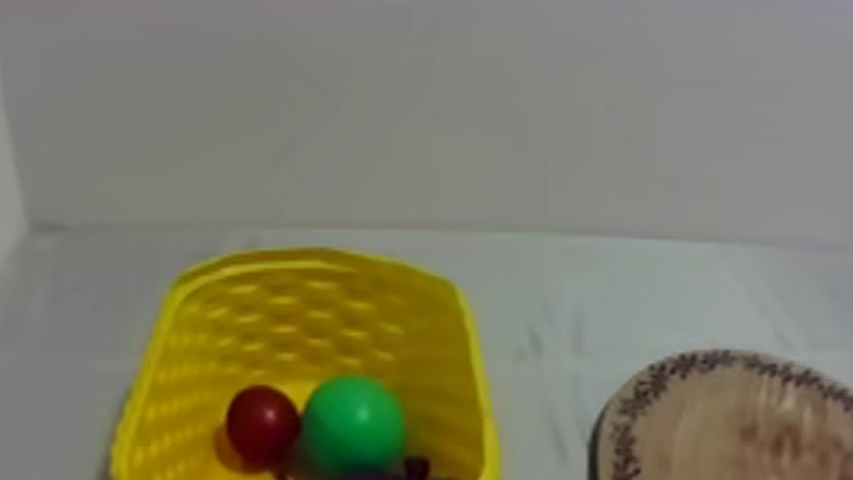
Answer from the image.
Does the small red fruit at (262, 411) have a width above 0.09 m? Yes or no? No.
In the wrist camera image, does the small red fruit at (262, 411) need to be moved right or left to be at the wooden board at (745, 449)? Right.
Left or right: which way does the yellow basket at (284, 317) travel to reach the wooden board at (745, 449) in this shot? Right.
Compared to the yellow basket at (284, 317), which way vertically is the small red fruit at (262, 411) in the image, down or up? Down.
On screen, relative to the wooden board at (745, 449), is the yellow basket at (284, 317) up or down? Up.
